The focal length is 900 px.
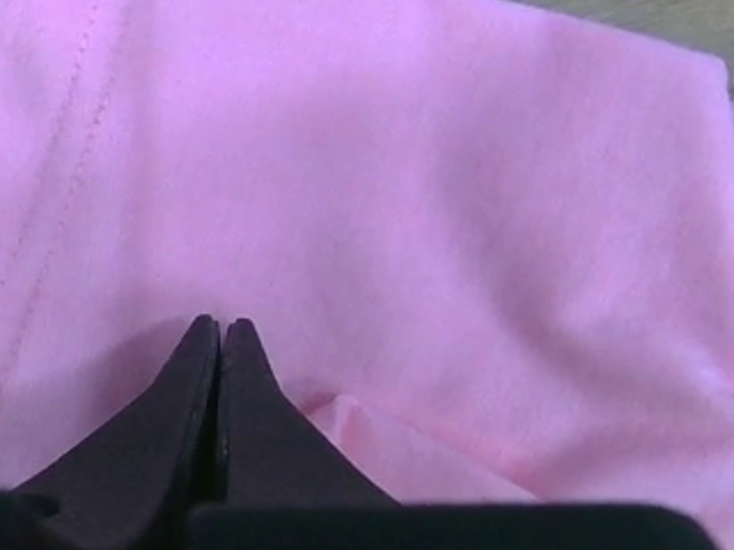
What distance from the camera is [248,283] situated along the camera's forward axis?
153 millimetres

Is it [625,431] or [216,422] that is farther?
[625,431]

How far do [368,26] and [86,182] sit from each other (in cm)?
5.6

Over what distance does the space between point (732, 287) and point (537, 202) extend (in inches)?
1.35

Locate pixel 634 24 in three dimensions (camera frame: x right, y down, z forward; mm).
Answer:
(50, -48, 174)

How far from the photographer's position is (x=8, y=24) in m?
0.142

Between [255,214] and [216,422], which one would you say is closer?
[216,422]

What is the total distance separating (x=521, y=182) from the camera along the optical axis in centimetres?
15.7

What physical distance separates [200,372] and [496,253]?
0.203ft

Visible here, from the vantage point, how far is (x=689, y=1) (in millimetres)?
176

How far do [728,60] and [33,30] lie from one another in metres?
0.130

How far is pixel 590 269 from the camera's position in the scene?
15.6 cm

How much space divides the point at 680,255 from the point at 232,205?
0.075m

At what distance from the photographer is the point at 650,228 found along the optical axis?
156 millimetres

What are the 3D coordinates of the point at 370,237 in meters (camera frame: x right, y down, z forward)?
(0.000, -0.007, 0.156)

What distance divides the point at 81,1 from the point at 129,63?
0.52 inches

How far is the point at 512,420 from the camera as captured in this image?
158 millimetres

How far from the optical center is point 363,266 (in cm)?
15.5

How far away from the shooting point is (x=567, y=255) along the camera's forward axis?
15.6cm

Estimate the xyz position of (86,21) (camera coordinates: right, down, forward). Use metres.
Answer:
(-0.047, -0.043, 0.145)

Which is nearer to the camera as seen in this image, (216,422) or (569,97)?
(216,422)
